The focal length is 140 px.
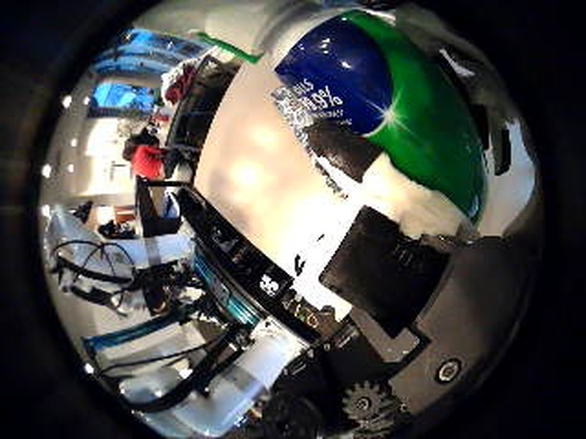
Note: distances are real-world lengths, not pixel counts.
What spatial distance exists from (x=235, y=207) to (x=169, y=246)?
0.278 m

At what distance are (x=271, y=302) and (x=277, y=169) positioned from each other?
33.1 cm

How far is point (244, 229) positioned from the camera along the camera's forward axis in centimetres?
36.7

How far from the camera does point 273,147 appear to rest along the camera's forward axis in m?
0.306

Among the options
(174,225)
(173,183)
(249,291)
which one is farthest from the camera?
(173,183)

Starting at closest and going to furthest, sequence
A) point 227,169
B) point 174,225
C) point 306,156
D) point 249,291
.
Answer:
point 306,156, point 249,291, point 227,169, point 174,225

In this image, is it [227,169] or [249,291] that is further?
[227,169]

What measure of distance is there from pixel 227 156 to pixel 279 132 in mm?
190

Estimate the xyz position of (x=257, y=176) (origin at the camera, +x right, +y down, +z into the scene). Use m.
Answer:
(-0.088, -0.100, 0.334)

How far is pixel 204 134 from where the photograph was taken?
1.522 m

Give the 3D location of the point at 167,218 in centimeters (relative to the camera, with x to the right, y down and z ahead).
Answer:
(-63.6, 1.1, 55.3)

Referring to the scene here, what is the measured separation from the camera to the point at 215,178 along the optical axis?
41.9 centimetres

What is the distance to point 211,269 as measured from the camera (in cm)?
38.1

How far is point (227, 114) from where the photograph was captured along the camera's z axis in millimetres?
381

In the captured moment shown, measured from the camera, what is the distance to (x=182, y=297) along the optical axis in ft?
1.462

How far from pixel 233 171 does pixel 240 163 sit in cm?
3.5

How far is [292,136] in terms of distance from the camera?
0.282 m

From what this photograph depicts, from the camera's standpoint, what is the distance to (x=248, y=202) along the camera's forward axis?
0.354 m

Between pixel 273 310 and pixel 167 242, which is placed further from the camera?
pixel 167 242

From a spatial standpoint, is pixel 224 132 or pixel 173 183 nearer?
pixel 224 132

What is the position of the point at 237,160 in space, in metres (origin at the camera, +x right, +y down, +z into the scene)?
(-0.158, -0.162, 0.364)

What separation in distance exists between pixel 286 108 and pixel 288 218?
23.9cm

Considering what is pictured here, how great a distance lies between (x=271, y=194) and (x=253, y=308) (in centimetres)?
29.6
